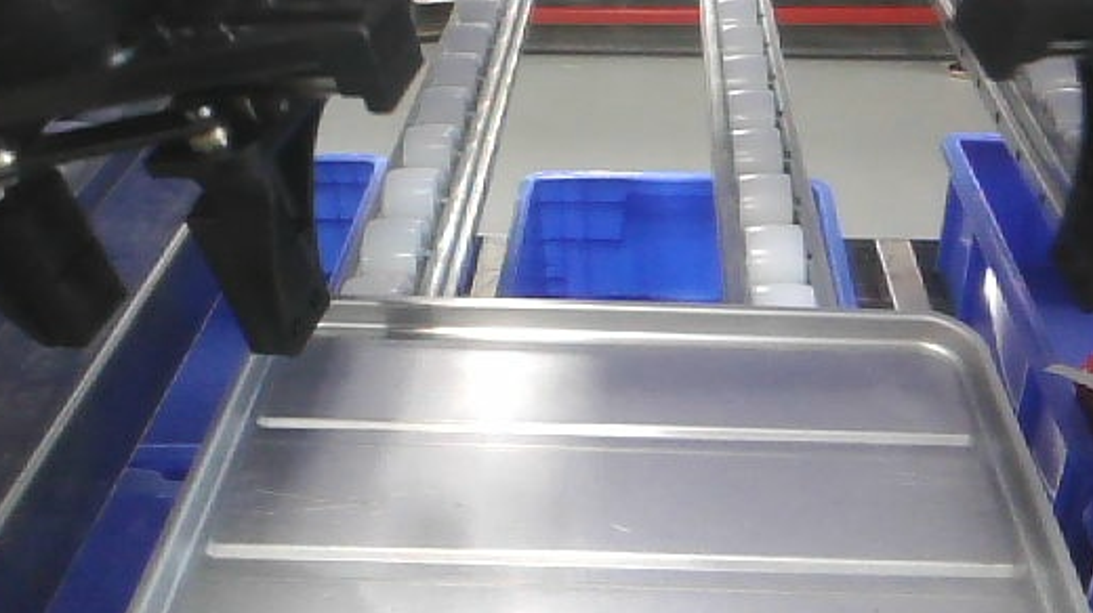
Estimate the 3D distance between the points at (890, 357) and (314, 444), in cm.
18.7
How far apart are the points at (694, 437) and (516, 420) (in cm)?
5.6
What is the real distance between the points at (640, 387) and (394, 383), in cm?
7.9
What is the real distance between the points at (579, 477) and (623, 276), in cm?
84.7
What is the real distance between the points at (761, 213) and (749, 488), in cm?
14.9
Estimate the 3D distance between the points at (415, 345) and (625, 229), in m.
0.78
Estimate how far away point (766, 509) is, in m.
0.29
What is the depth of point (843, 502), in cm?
29.5
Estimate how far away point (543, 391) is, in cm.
33.2
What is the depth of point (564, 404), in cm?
32.7
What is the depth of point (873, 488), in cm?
29.9
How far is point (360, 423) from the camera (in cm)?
31.9
